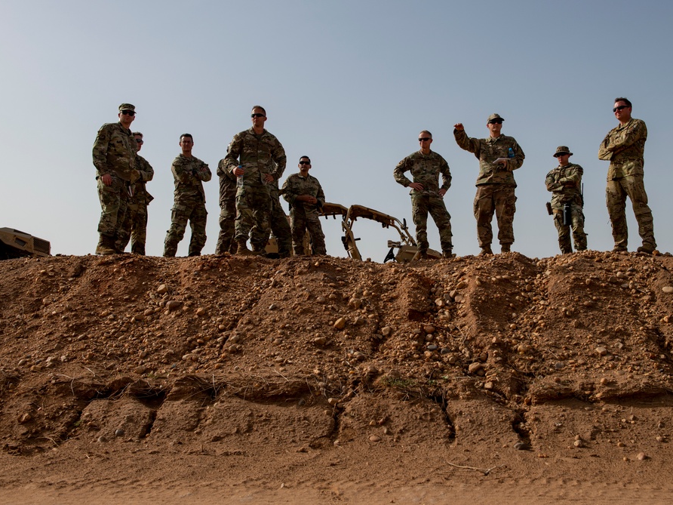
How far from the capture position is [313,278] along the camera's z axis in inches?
265

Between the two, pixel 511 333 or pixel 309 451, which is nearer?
pixel 309 451

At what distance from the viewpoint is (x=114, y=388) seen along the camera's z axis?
17.8ft

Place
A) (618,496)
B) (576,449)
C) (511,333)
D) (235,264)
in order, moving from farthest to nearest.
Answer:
(235,264)
(511,333)
(576,449)
(618,496)

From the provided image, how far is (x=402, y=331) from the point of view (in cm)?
585

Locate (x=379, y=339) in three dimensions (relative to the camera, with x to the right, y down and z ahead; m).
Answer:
(0.40, 0.79, 5.82)

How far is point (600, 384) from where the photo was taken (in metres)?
4.99

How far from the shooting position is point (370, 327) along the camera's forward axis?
19.6 feet

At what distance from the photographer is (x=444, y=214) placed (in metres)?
8.54

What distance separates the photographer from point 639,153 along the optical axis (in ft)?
24.2

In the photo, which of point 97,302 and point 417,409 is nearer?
point 417,409

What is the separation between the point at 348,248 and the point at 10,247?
7059 millimetres

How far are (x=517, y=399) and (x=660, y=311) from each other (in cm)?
188

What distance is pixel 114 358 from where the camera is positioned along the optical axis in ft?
19.1

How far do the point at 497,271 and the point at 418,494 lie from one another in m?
3.30

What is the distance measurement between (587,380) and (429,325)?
1.46 meters

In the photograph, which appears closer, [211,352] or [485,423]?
[485,423]

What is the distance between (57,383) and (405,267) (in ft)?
12.2

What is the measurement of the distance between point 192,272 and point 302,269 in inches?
47.2

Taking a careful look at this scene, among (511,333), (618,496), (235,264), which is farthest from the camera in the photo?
(235,264)

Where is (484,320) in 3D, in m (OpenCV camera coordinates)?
(1.37, 0.63, 5.90)

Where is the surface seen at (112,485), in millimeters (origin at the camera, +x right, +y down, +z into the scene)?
(-1440, 1496, 4124)

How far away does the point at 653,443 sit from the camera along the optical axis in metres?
4.43
